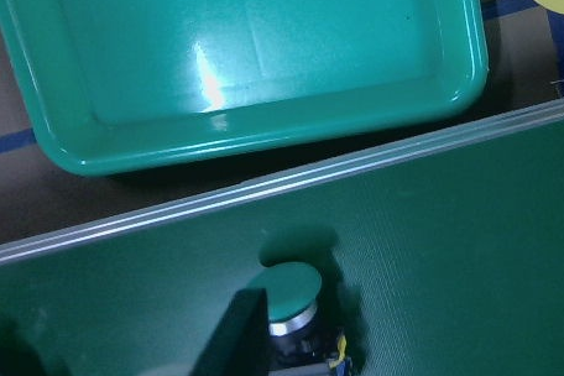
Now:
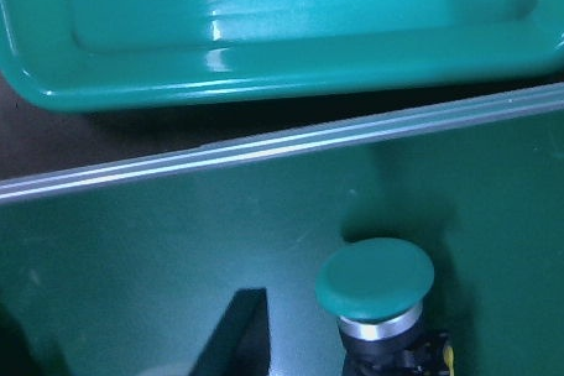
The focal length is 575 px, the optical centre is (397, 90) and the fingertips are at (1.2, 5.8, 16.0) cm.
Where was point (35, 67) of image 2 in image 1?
[68, 144]
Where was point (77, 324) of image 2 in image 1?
[78, 346]
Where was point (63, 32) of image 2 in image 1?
[86, 113]
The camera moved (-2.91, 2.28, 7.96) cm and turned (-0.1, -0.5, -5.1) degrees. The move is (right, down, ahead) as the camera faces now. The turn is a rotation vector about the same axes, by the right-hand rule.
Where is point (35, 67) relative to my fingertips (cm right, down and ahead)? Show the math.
In image 1: (68, 144)
Lens distortion: small
With the camera's turn undone = (68, 144) rotated by (0.1, 0.5, 5.1) degrees = (71, 114)
Parallax in y = 114 - 67 = 47 px
Pixels from centre = 114 - 90 = 24 px
Depth = (focal length × move down - pixels from centre × move ahead) / parallax = (575 × 2.28 - 24 × 7.96) / 47 = (1311 - 191.04) / 47 = 1119.96 / 47 = 23.8 cm
Right of the camera = (x - centre x) × depth / focal length = (35 - 397) × 23.8 / 575 = -15.0 cm
Down from the camera = (y - centre y) × depth / focal length = (67 - 90) × 23.8 / 575 = -1.0 cm
From the fingertips = (right, down, depth) - fingertips = (-15.0, -1.0, 23.8) - (1.2, 5.8, 16.0) = (-16.2, -6.8, 7.8) cm
Would the fingertips close on that exact spot? no
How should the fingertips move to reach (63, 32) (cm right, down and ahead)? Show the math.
In image 1: (86, 113)
Lens distortion: small
With the camera's turn undone = (86, 113) rotated by (0.1, 0.5, 5.1) degrees = (92, 85)
Parallax in y = 85 - 32 = 53 px
Pixels from centre = 85 - 90 = -5 px
Depth = (focal length × move down - pixels from centre × move ahead) / parallax = (575 × 2.28 - (-5) × 7.96) / 53 = (1311 - (-39.8)) / 53 = 1350.8 / 53 = 25.5 cm
Right of the camera = (x - centre x) × depth / focal length = (63 - 397) × 25.5 / 575 = -14.8 cm
Down from the camera = (y - centre y) × depth / focal length = (32 - 90) × 25.5 / 575 = -2.6 cm
From the fingertips = (right, down, depth) - fingertips = (-14.8, -2.6, 25.5) - (1.2, 5.8, 16.0) = (-16.0, -8.4, 9.5) cm
Would the fingertips close on that exact spot? no
